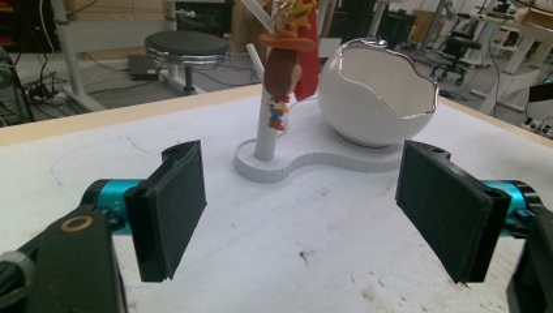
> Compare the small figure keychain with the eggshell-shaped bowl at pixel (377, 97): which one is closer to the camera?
small figure keychain
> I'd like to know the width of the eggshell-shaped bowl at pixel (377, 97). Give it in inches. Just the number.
5
